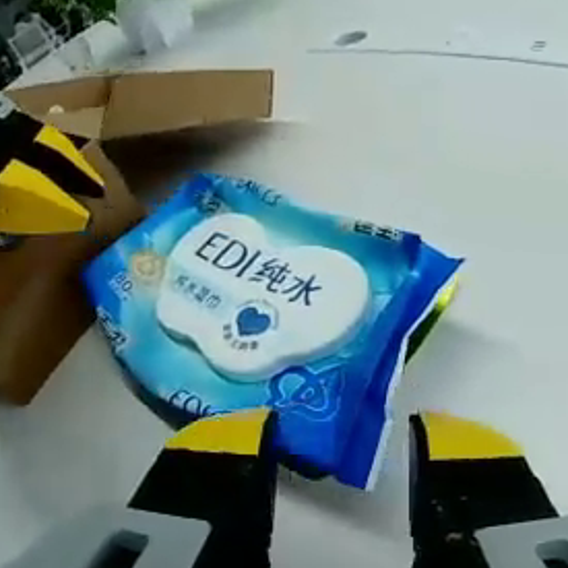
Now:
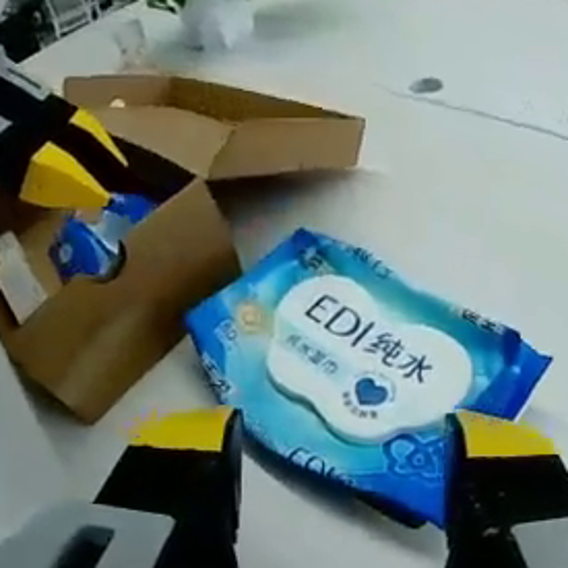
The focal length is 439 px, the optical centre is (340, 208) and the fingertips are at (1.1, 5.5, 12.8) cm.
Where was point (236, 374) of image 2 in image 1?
[131, 325]
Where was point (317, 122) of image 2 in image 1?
[218, 76]
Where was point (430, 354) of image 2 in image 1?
[320, 274]
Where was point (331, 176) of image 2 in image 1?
[246, 133]
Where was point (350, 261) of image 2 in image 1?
[242, 196]
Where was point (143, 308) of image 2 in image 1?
[51, 273]
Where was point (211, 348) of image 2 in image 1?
[106, 300]
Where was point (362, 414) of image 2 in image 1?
[242, 346]
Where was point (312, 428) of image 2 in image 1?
[197, 369]
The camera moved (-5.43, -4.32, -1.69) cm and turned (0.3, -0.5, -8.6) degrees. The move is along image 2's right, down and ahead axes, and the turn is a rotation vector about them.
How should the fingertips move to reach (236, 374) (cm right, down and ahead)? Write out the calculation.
In image 1: (131, 325)
Lens distortion: too large to triangulate
Depth by eye ≈ 20.9 cm
Right of the camera ≈ -5.4 cm
Down from the camera ≈ 8.5 cm
Offset = (right, down, depth) − fingertips = (-5.4, 8.5, 20.9) − (1.1, 5.5, 12.8) = (-6.5, 3.0, 8.1) cm
Between the fingers? no
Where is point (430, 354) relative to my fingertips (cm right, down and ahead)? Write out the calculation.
In image 1: (320, 274)
Lens distortion: small
Without the rotation = (320, 274) rotated by (-0.3, 0.5, 8.6) degrees = (314, 273)
Parallax in x = 314 − 430 = -116 px
Pixels from centre = 314 − 340 = -26 px
Depth = (focal length × move right − pixels from centre × move ahead) / parallax = (439 × (-5.43) − (-26) × (-1.69)) / (-116) = (-2383.77 − 43.94) / (-116) = -2427.71 / (-116) = 20.9 cm
Right of the camera ≈ 4.5 cm
Down from the camera ≈ 7.3 cm
Offset = (right, down, depth) − fingertips = (4.5, 7.3, 20.9) − (1.1, 5.5, 12.8) = (3.4, 1.8, 8.1) cm
Between the fingers? no
